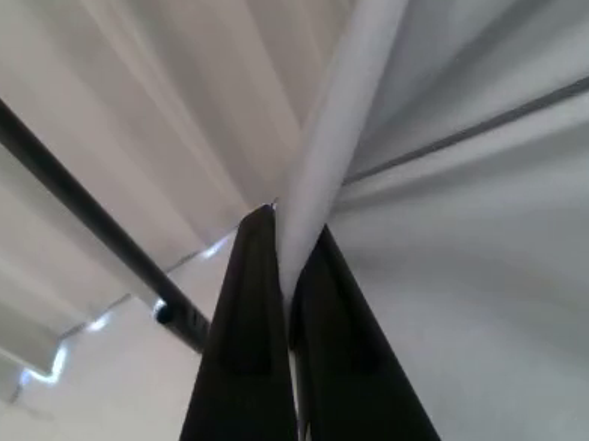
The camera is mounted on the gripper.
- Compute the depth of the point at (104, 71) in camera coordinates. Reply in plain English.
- Looking through the camera, the point at (104, 71) is about 0.985 m away.
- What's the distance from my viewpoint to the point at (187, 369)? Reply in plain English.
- The distance from the camera to the point at (187, 369) is 1.291 m.
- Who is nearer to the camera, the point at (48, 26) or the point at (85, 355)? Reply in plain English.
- Between the point at (48, 26) and the point at (85, 355), the one that comes first in depth is the point at (48, 26).
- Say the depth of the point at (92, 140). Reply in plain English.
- The point at (92, 140) appears at a camera distance of 1.072 m.
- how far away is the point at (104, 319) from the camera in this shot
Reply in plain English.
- The range from the camera to the point at (104, 319) is 1.455 m.
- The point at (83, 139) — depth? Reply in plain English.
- The estimated depth of the point at (83, 139) from the camera is 1.059 m.
